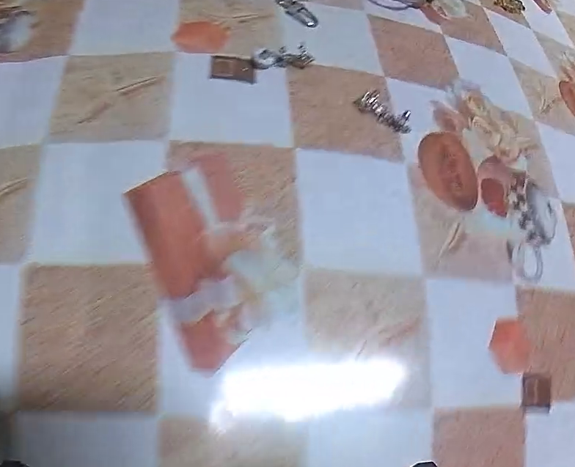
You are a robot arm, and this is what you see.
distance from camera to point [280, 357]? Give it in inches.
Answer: 7.4 in
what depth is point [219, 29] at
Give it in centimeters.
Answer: 25.9 cm
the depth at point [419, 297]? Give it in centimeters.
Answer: 21.7 cm
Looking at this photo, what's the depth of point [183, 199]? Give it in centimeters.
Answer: 20.8 cm
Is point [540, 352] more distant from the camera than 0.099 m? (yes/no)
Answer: Yes
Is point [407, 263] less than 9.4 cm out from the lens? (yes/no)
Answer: No
